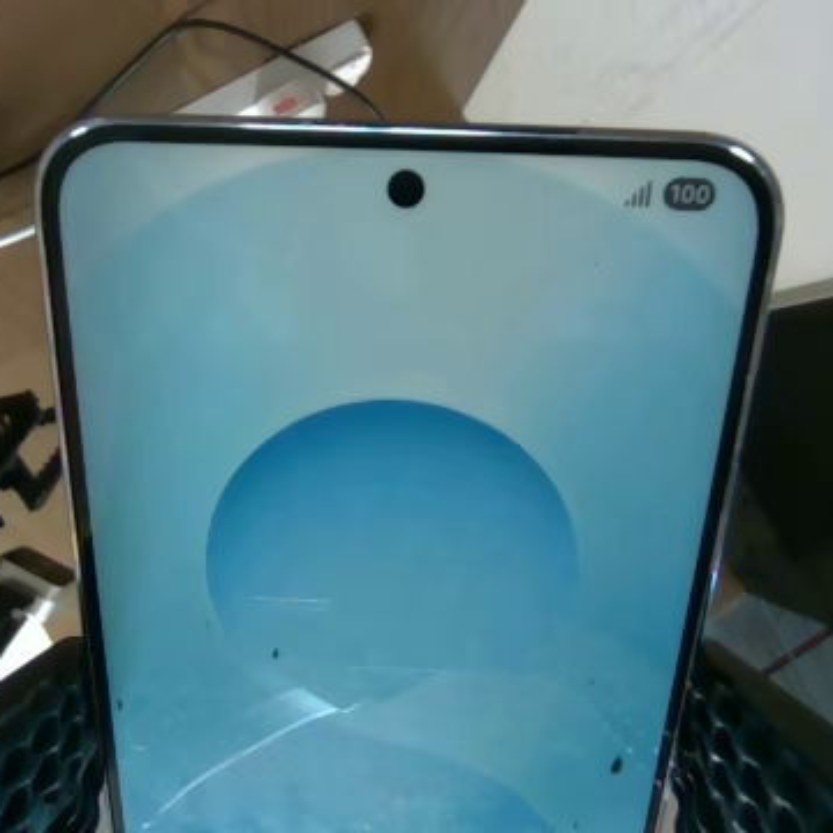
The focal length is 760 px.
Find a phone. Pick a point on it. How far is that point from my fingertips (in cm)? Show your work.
Where the fingertips would meet: at (371, 684), depth ~ 9.5 cm
Phone: at (406, 325), depth ~ 7.5 cm
Ahead = object depth - fingertip depth = 7.5 - 9.5 = -2.0 cm
Right of the fingertips ~ 0.4 cm
Down from the fingertips ~ -4.3 cm
Total distance = sqrt(ahead**2 + right**2 + down**2) = sqrt((-2.0)**2 + 0.4**2 + (-4.3)**2) = 4.8 cm
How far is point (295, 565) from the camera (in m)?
0.083
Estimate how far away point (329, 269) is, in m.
0.073
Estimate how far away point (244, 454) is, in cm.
7.9
